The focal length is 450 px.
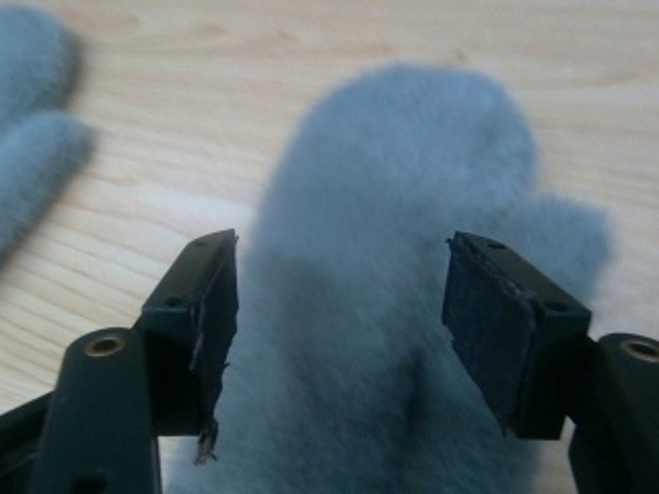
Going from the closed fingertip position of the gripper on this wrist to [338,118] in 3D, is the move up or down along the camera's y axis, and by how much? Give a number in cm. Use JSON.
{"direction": "up", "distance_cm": 6.0}

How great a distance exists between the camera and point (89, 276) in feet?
0.544

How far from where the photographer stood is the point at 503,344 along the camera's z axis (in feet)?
0.267

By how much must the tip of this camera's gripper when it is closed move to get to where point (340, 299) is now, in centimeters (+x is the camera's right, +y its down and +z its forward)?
(0.3, 1.0, 3.1)

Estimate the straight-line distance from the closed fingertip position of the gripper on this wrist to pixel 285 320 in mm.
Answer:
39

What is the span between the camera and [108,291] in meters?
0.163

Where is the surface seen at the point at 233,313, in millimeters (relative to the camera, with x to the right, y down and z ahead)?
(-24, 16, 109)

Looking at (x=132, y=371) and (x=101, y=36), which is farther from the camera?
(x=101, y=36)

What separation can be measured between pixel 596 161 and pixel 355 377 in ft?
0.396

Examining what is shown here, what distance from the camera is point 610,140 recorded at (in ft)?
0.577

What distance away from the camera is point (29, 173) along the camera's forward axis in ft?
0.550

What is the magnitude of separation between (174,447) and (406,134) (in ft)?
0.449

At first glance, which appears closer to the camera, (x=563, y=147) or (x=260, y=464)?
(x=260, y=464)

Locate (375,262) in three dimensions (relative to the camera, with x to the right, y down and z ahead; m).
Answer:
(0.015, 0.005, 0.151)

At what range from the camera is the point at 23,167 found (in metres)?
0.167

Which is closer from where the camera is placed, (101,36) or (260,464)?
(260,464)

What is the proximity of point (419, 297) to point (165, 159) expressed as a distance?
0.121m

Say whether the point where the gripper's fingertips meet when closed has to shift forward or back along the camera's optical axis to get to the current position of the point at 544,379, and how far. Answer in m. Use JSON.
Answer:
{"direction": "back", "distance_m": 0.038}

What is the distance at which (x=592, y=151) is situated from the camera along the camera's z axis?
0.175 metres

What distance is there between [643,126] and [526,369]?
151 millimetres

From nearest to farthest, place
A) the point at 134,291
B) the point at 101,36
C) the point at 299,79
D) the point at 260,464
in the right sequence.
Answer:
the point at 260,464 → the point at 134,291 → the point at 299,79 → the point at 101,36

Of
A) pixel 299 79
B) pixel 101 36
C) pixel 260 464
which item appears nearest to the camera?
pixel 260 464

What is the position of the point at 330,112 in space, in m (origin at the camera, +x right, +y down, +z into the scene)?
(0.000, -0.057, 0.190)

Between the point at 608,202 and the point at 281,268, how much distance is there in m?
0.118

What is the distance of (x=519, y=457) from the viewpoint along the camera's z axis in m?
0.121

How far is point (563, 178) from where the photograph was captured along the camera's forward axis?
0.170m

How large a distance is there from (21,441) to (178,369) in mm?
23
